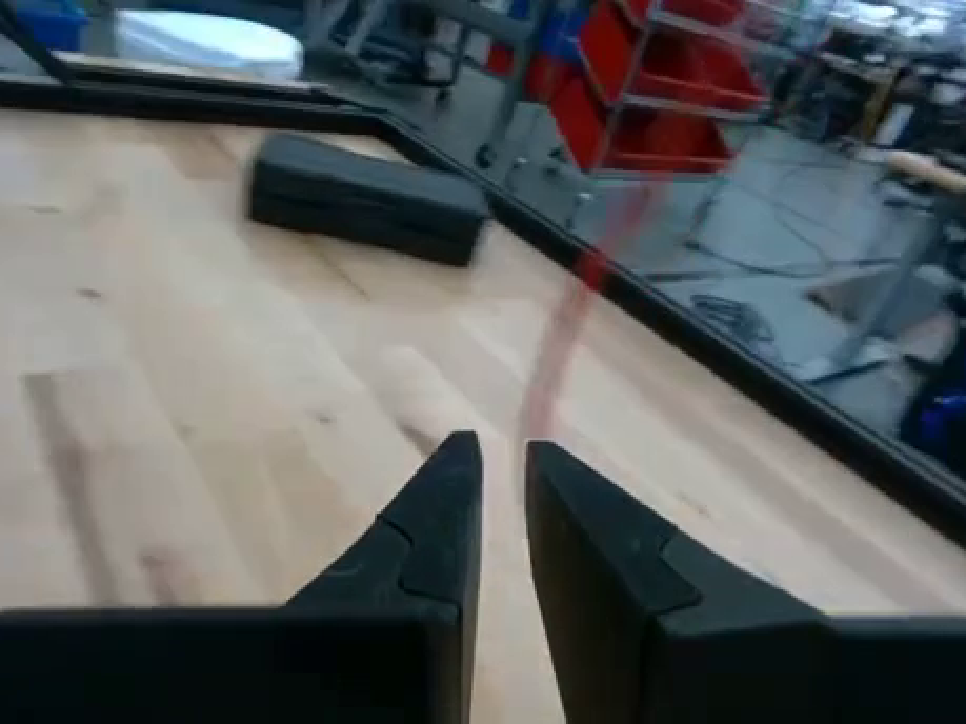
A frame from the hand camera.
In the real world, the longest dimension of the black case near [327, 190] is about 148 mm.
